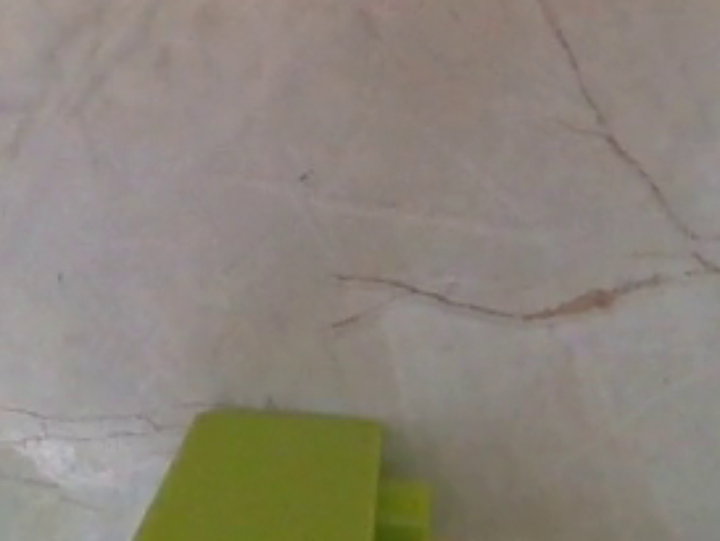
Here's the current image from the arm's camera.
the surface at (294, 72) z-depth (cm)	9.7
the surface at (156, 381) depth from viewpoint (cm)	10.8
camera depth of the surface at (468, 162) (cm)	9.7
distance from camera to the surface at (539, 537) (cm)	10.6
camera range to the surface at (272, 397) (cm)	10.6
